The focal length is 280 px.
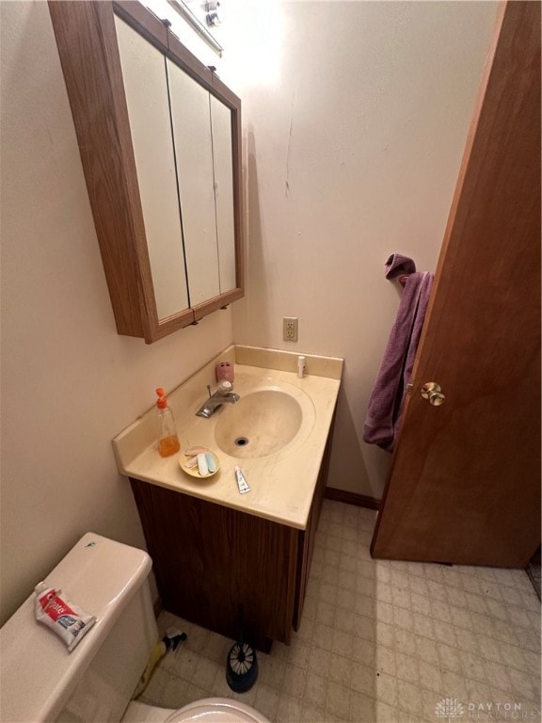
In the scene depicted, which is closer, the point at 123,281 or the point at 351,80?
the point at 123,281

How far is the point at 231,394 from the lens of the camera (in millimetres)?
1139

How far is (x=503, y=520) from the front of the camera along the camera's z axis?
45.0 inches

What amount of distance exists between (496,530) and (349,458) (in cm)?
65

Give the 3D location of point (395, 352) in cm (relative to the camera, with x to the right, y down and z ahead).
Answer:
(49, -4, 109)

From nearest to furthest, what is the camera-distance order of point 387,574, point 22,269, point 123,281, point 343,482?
1. point 22,269
2. point 123,281
3. point 387,574
4. point 343,482

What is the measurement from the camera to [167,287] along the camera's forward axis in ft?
2.43

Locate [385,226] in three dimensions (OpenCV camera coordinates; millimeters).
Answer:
(418, -494, 1017)

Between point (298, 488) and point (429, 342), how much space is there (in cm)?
60

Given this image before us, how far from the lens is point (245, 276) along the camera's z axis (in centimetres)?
123

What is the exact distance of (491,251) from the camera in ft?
2.41

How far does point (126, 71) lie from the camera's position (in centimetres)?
54

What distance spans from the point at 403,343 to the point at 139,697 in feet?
4.96

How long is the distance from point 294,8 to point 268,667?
218 centimetres

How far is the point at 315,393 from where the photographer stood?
47.2 inches

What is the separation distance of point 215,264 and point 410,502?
1212mm

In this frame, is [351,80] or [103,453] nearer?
[103,453]

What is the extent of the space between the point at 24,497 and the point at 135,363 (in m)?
0.37

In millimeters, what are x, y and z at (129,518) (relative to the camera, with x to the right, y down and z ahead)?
(-446, 494, 875)

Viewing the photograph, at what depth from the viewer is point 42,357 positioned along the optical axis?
56 cm

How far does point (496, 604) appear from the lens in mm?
1173

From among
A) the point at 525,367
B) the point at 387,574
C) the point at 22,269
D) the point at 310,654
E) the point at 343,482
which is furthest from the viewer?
the point at 343,482

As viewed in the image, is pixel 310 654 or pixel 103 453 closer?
pixel 103 453
